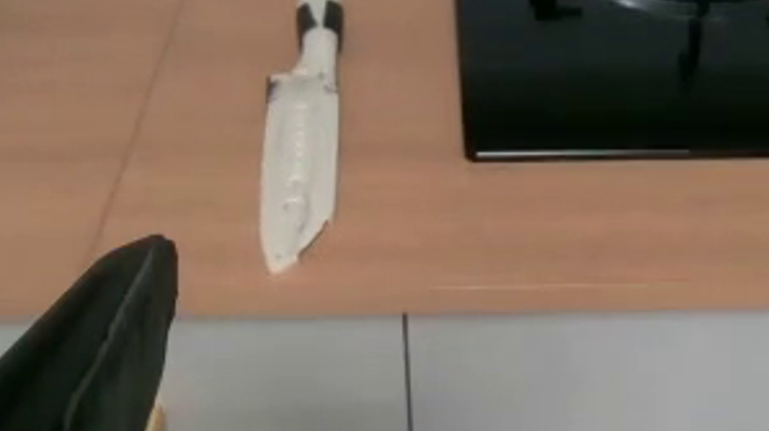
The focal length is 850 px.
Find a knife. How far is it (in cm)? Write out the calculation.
Position in the image: (300, 120)
Edge pixels: (266, 120), (336, 122)
Size in pixels = √((336 - 266)² + (122 - 120)²) = 70 px
Real size ≈ 4.1 cm
Depth = focal length · real size / size in pixels = 850 · 4.1 / 70 = 49.8 cm
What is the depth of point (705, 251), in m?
0.455
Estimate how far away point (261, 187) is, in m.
0.465
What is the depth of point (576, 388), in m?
0.528
